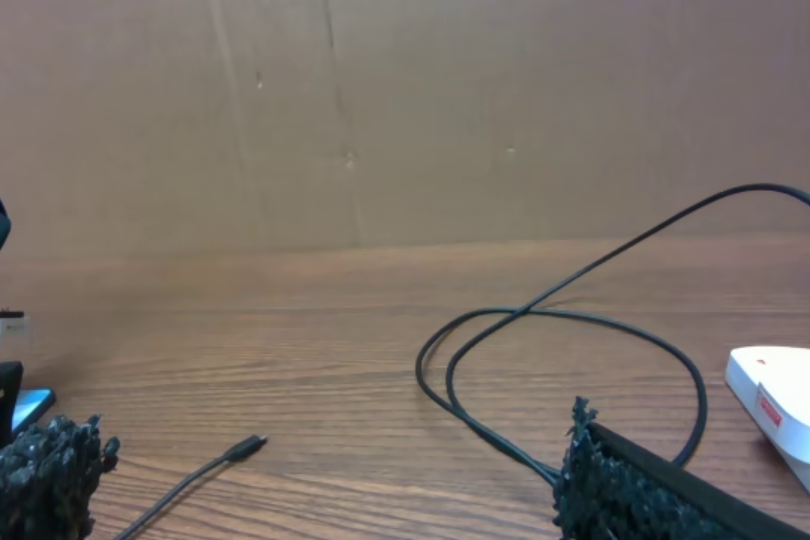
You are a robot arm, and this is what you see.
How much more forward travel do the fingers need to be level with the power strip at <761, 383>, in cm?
15cm.

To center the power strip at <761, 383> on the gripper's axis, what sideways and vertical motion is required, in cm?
24cm to the right, 10cm down.

